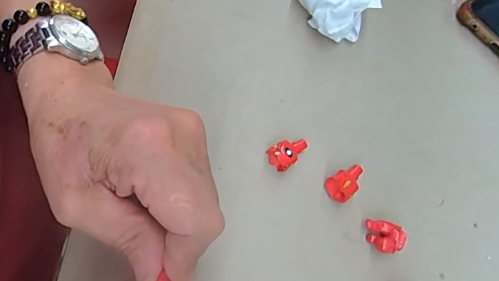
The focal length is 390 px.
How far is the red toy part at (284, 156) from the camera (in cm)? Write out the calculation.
Edges: (266, 149), (305, 149)
Actual size ≈ 2.5 cm
Apparent size = 305 − 266 = 39 px
Distance = focal length × actual size / apparent size = 390 × 2.5 / 39 = 25.0 cm
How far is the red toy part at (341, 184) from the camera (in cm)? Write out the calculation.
Edges: (326, 192), (363, 170)
Actual size ≈ 2.7 cm
Apparent size = √((363 − 326)² + (192 − 170)²) = 43 px
Distance = focal length × actual size / apparent size = 390 × 2.7 / 43 = 24.5 cm
